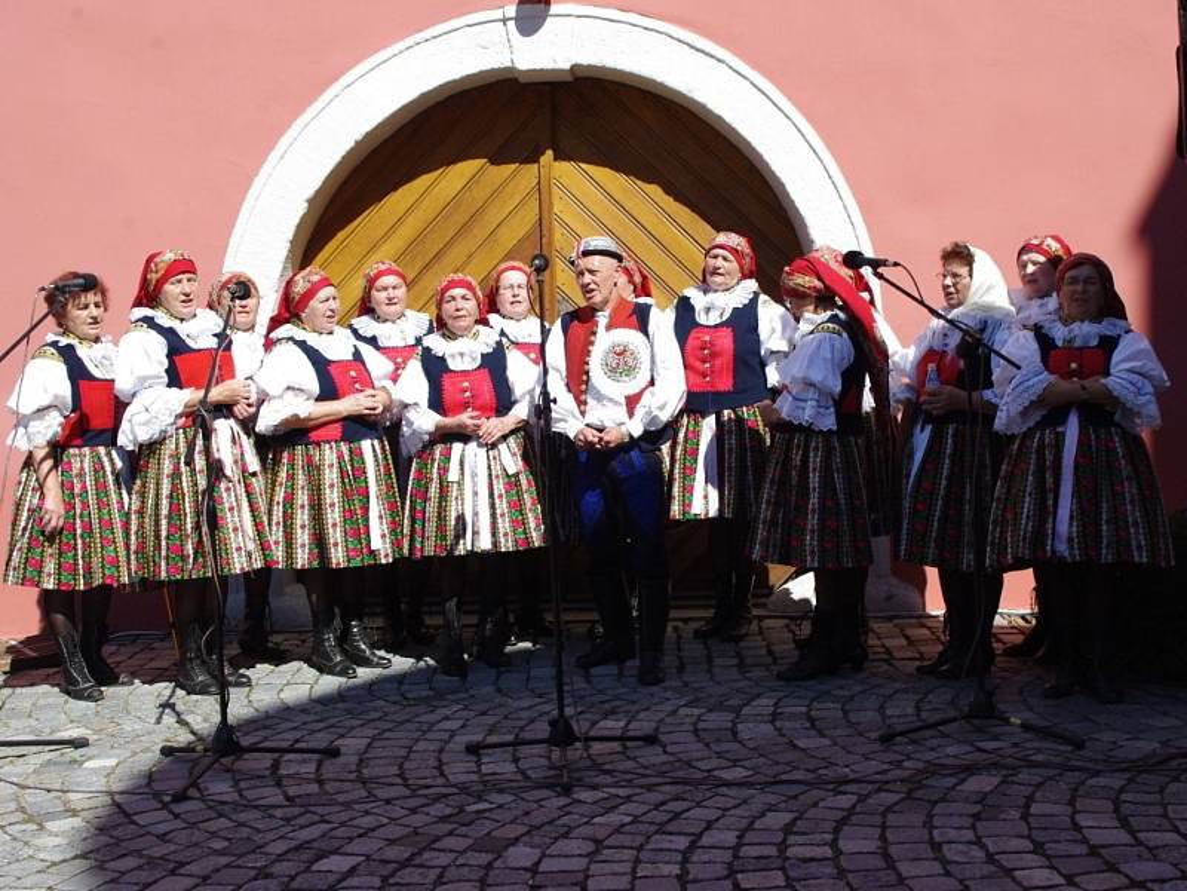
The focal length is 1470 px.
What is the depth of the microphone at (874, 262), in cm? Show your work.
Edge pixels: (844, 252), (899, 266)
Physical size parallel to the image plane ≈ 18.8 cm
Apparent size = sqrt((899 - 844)^2 + (266 - 252)^2) = 57 px
Distance from the camera = focal length * physical size / apparent size = 1470 * 18.8 / 57 = 484.8 cm
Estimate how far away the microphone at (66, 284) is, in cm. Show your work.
Edge pixels: (40, 287), (98, 280)
Physical size parallel to the image plane ≈ 20.3 cm
Apparent size = sqrt((98 - 40)^2 + (287 - 280)^2) = 58 px
Distance from the camera = focal length * physical size / apparent size = 1470 * 20.3 / 58 = 514.5 cm
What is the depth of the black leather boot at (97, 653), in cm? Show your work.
Edge pixels: (85, 625), (115, 686)
Physical size parallel to the image plane ≈ 29.8 cm
Apparent size = sqrt((115 - 85)^2 + (686 - 625)^2) = 68 px
Distance from the camera = focal length * physical size / apparent size = 1470 * 29.8 / 68 = 644.2 cm
